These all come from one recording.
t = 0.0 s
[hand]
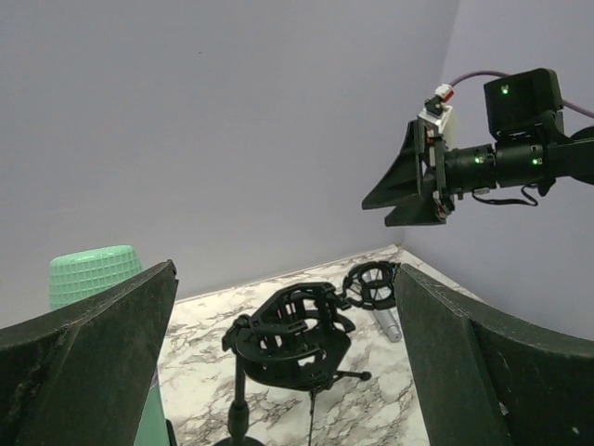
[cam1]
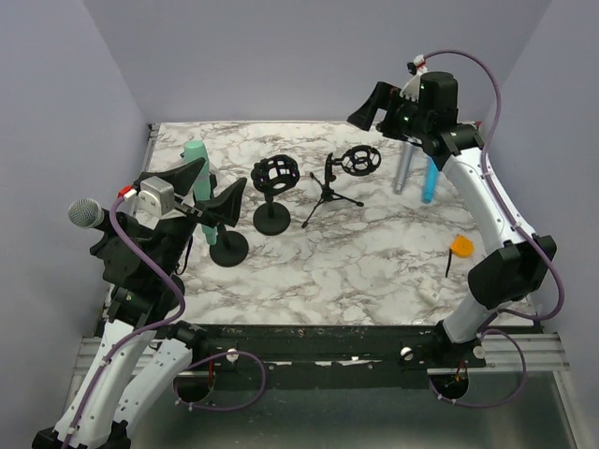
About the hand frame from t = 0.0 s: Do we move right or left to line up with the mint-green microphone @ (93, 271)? left
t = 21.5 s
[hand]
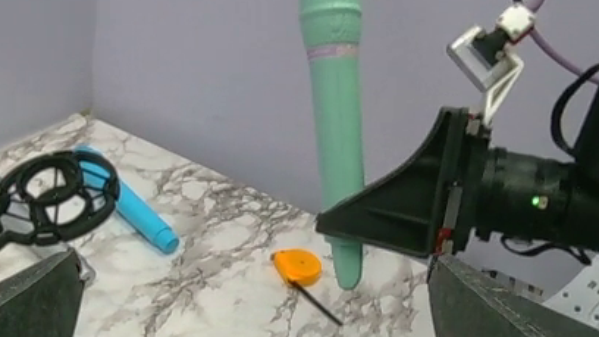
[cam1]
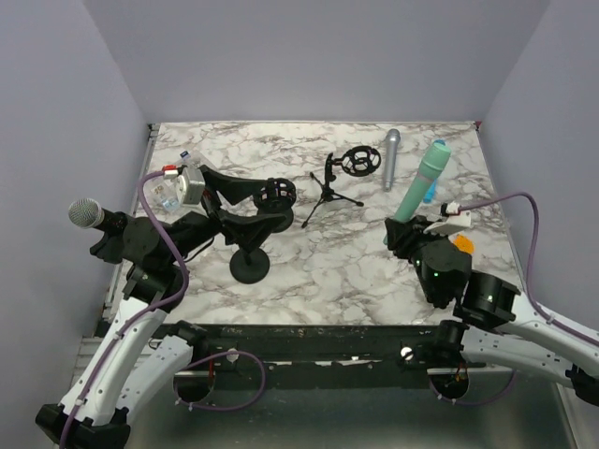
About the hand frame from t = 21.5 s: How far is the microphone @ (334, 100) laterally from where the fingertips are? 1.8 inches right
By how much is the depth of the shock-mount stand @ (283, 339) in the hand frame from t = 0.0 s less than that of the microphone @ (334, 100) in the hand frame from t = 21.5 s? 4.4 inches
